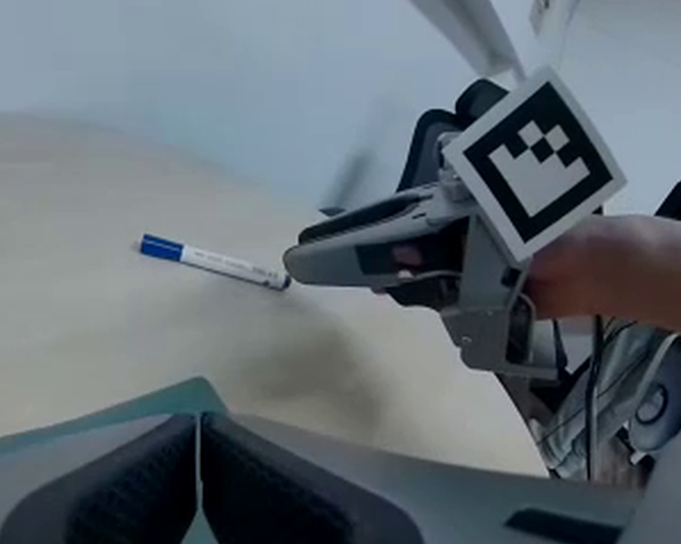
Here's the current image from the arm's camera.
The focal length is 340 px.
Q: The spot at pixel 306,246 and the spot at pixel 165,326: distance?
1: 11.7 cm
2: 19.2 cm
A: 1: 11.7 cm
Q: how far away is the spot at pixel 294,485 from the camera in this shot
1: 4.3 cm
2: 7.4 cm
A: 2: 7.4 cm
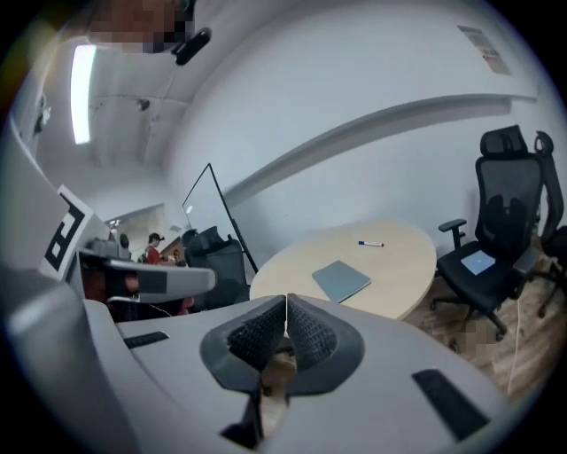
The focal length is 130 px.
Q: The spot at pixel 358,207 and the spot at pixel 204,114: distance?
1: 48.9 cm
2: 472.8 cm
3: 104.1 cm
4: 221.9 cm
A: 4: 221.9 cm
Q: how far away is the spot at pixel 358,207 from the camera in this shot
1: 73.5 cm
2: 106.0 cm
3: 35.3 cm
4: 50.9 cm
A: 2: 106.0 cm
